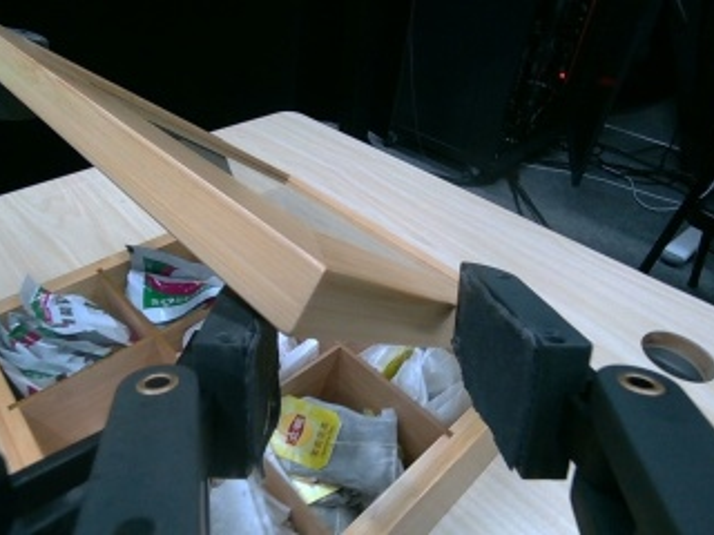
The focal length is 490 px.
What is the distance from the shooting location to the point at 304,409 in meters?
0.23

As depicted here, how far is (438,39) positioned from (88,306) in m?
1.63

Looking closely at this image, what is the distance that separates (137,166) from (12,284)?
0.37 metres

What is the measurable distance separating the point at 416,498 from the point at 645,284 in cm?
34.7

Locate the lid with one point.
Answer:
(188, 190)

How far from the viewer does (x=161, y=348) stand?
0.814 ft

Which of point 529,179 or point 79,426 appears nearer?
point 79,426

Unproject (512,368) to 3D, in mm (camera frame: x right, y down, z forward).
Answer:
(24, 16, 77)

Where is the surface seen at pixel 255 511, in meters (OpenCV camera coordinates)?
(-0.041, 0.099, 0.193)

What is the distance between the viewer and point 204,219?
80 millimetres

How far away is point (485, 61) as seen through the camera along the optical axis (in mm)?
1594

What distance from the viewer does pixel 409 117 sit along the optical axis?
182.4 centimetres

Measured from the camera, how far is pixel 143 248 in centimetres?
28.4

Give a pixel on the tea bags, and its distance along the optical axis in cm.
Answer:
[311,429], 22.7 cm

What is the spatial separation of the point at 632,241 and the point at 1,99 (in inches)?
69.53

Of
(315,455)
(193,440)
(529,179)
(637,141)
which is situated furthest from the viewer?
(637,141)

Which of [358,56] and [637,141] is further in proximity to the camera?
[637,141]

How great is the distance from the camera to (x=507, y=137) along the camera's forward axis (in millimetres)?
1782

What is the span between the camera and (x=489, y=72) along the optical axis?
5.254 feet
